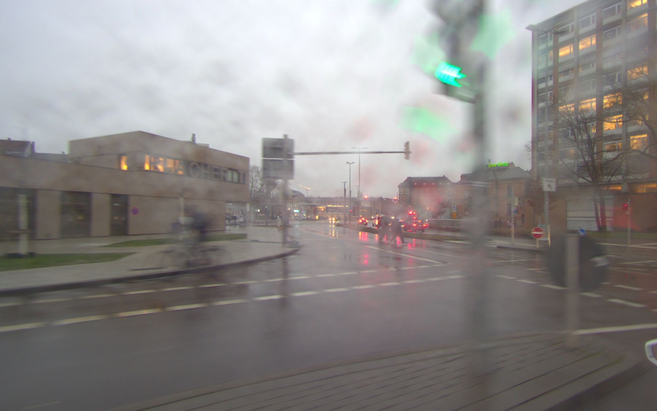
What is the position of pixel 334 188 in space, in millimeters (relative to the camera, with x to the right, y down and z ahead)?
(1374, -3581, 76405)

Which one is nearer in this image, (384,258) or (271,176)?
(271,176)

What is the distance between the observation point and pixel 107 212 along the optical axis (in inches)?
934

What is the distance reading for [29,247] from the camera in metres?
16.1

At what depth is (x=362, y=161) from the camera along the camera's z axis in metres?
75.9

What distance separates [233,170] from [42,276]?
2826 centimetres

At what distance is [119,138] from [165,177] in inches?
167

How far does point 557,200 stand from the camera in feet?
62.8

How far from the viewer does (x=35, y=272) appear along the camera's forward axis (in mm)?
8537

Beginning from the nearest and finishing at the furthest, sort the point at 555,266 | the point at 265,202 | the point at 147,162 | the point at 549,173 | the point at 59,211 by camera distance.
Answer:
the point at 555,266
the point at 549,173
the point at 59,211
the point at 147,162
the point at 265,202

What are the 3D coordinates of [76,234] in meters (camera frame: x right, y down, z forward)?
(-16.24, 1.80, 22.09)

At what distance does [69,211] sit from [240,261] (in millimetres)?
17340

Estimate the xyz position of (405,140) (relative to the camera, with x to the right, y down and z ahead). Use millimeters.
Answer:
(5056, -4102, 22408)

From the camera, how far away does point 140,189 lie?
2574cm

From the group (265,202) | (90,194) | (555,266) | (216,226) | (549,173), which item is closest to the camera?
(555,266)

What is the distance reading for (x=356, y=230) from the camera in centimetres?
7593

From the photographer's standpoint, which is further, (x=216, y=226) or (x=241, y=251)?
(x=241, y=251)

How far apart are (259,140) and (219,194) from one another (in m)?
14.8

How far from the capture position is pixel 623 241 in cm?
2648

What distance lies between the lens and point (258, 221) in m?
57.4

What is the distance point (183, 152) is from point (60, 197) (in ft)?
32.3

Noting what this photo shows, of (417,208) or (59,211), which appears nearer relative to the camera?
(59,211)

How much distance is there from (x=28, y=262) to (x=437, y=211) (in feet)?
181
